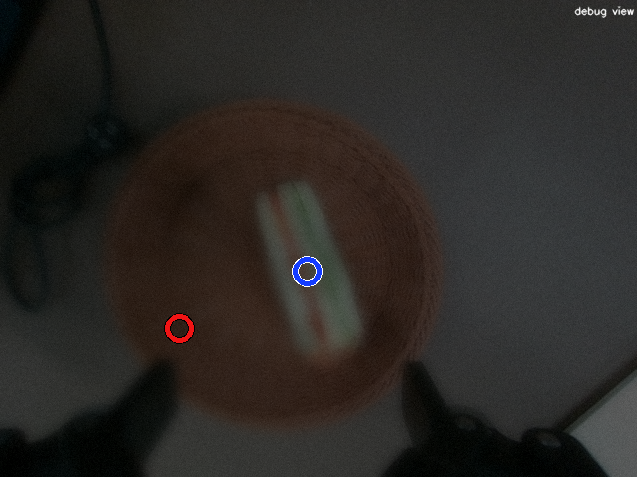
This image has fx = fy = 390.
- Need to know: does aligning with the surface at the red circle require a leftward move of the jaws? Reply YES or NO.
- YES
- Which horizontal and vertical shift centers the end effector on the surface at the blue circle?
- 0.2 cm to the right, 1.2 cm up
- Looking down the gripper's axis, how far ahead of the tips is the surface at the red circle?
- ~21.1 cm
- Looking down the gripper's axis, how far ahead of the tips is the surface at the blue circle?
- ~12.6 cm
